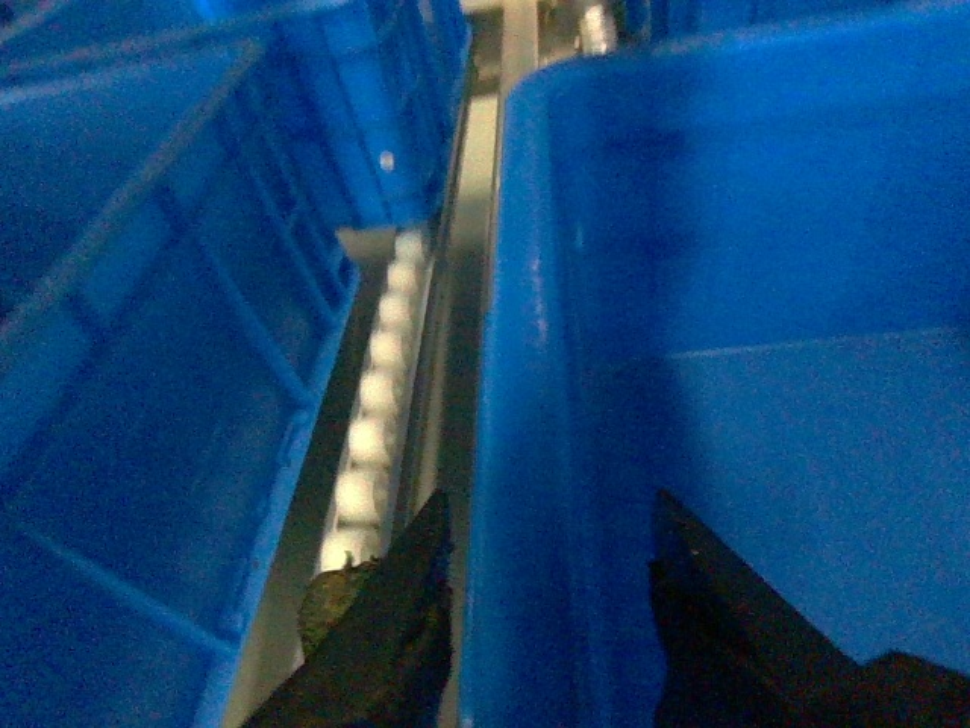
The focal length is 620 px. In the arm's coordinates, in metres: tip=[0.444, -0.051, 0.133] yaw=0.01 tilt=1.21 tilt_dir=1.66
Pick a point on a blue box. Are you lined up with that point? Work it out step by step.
Blue box: pixel (369, 72)
Going straight down, the gripper lands at: (554, 526)
Gap right in the image ~ -0.105 m
Gap up in the image ~ 0.356 m
Image right, in the arm's axes = (cos(yaw), sin(yaw)) = (cos(0.01), sin(0.01)) = (1.000, 0.010)
Image up, in the arm's axes = (-sin(yaw), cos(yaw)) = (-0.010, 1.000)
Move = gap right * image right + gap up * image up = -0.105 * (1.000, 0.010) + 0.356 * (-0.010, 1.000) = (-0.109, 0.355) m
Goal = tip + move = (0.444, -0.051) + (-0.109, 0.355) = (0.335, 0.304) m
Distance to move = sqrt((-0.109)**2 + 0.355**2) = 0.371 m
Lined up (within 0.02 m)? 0.371 >= 0.02, so no
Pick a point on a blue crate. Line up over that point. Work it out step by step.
Blue crate: pixel (176, 281)
Going straight down, the gripper lands at: (554, 526)
Gap right in the image ~ -0.159 m
Gap up in the image ~ 0.152 m
Image right, in the arm's axes = (cos(yaw), sin(yaw)) = (cos(0.01), sin(0.01)) = (1.000, 0.010)
Image up, in the arm's axes = (-sin(yaw), cos(yaw)) = (-0.010, 1.000)
Move = gap right * image right + gap up * image up = -0.159 * (1.000, 0.010) + 0.152 * (-0.010, 1.000) = (-0.161, 0.150) m
Goal = tip + move = (0.444, -0.051) + (-0.161, 0.150) = (0.283, 0.099) m
Distance to move = sqrt((-0.161)**2 + 0.150**2) = 0.220 m
Already lined up (within 0.02 m)? 0.220 >= 0.02, so no
